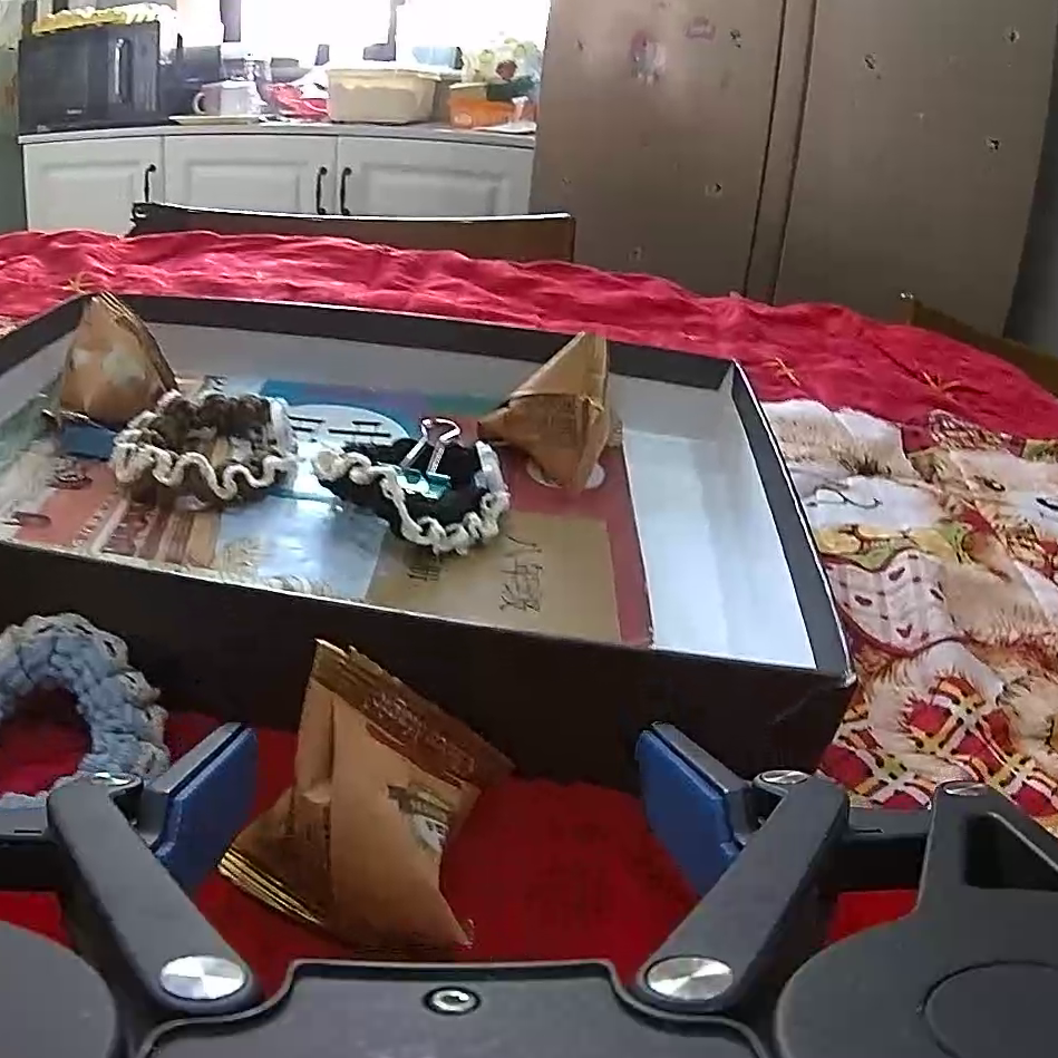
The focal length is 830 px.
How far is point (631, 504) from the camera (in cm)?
29.7
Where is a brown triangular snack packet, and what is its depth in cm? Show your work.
Location: (556, 418)
Endpoints: (530, 456), (603, 339)
Span in pixels = √((603 − 530)² + (456 − 339)²) = 138 px
True span ≈ 5.1 cm
Depth = focal length × true span ÷ span in pixels = 830 × 5.1 ÷ 138 = 30.7 cm
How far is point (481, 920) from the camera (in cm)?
15.6
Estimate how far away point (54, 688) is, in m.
0.185
